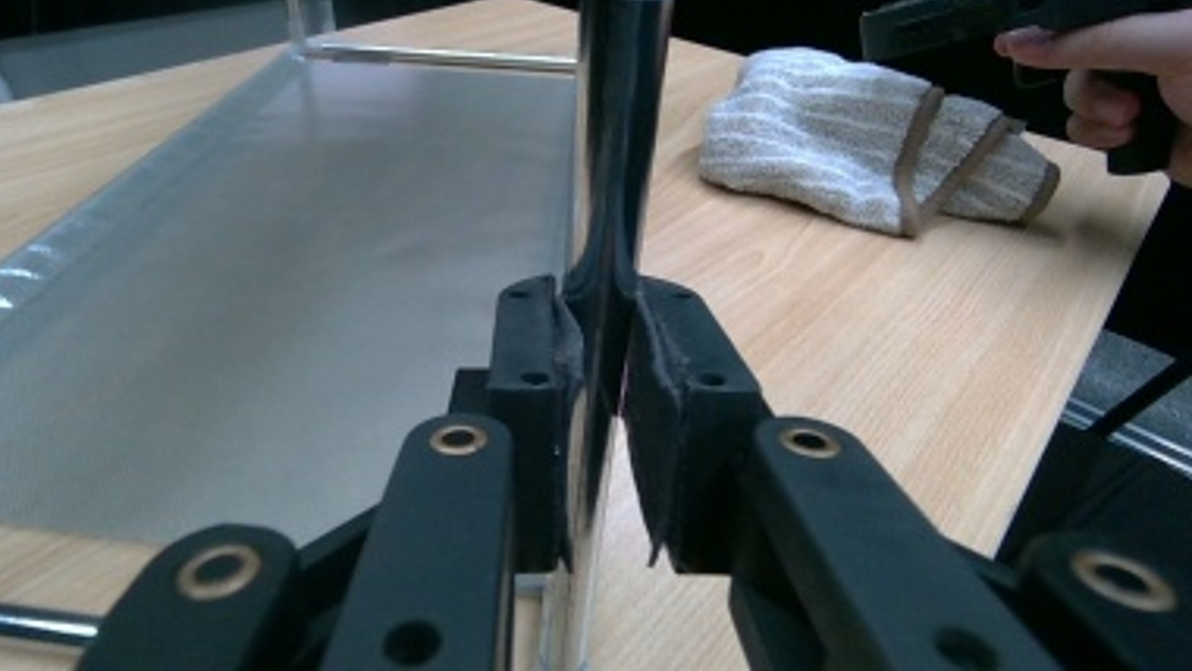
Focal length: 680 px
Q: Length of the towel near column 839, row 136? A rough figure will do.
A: 7in.
